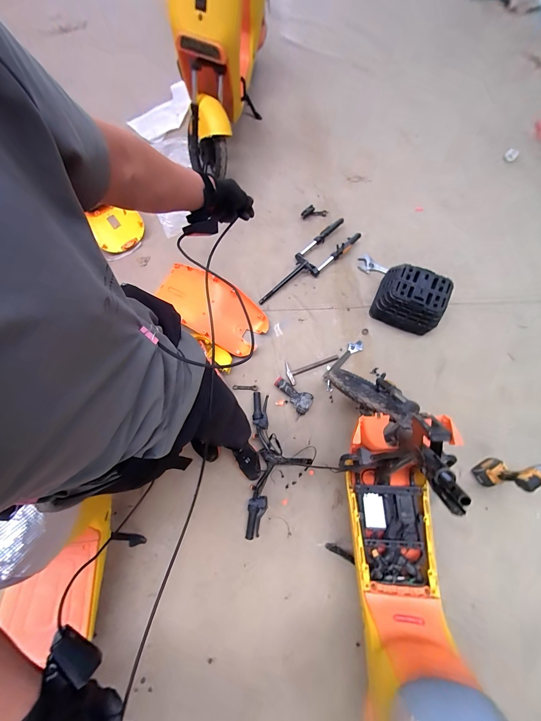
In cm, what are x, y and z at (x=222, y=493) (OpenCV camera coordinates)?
(-21.6, 60.1, 120.2)

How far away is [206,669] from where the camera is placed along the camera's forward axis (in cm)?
105.0

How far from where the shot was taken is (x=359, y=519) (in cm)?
98.2

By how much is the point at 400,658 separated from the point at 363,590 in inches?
7.96

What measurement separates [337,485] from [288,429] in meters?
0.327

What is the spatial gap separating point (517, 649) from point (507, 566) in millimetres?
260

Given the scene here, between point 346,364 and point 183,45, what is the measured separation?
1.638 metres

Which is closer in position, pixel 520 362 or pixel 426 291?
pixel 426 291

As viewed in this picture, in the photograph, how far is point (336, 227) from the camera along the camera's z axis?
1.577m

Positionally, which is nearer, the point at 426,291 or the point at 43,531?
the point at 43,531

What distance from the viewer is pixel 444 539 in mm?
1190

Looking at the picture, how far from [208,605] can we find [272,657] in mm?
312

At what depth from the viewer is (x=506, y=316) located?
1.487 metres

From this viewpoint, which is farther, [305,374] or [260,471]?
[305,374]

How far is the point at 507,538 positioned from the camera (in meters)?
1.124

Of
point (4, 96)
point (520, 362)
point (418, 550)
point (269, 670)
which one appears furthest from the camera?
point (520, 362)

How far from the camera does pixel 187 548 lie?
1.178 metres

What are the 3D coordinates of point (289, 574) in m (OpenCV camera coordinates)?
(0.079, 0.903, 1.125)

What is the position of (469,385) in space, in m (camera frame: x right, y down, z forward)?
(1.161, 0.146, 1.552)

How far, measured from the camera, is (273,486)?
4.033ft

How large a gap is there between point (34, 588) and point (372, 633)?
107.2cm

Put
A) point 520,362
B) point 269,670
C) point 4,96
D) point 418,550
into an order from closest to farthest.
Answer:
1. point 4,96
2. point 418,550
3. point 269,670
4. point 520,362

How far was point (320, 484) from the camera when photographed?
1.212 metres
